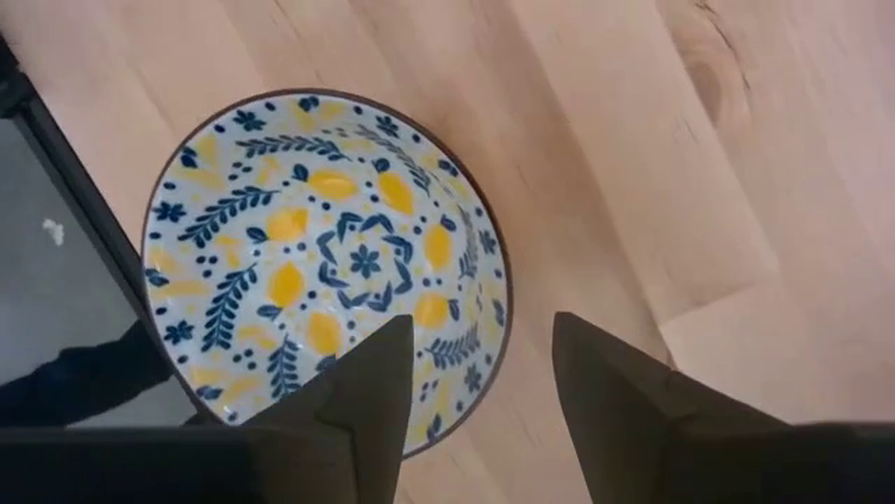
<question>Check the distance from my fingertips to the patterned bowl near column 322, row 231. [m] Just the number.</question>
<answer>0.097</answer>
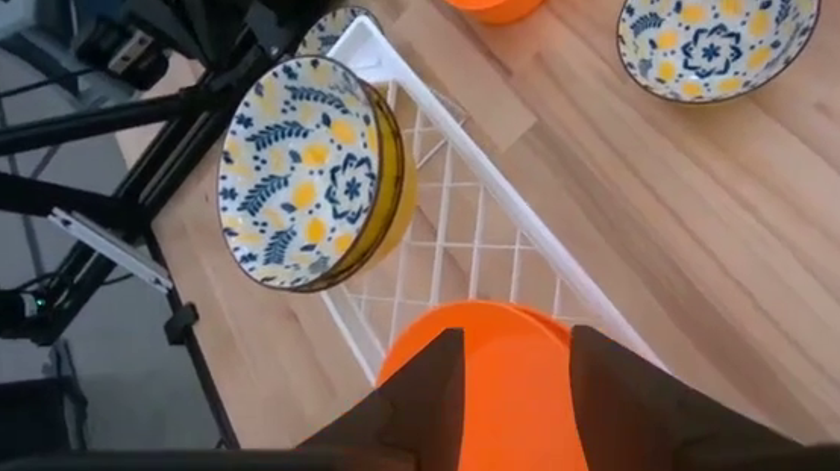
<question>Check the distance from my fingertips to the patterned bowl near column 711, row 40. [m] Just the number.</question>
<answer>0.358</answer>
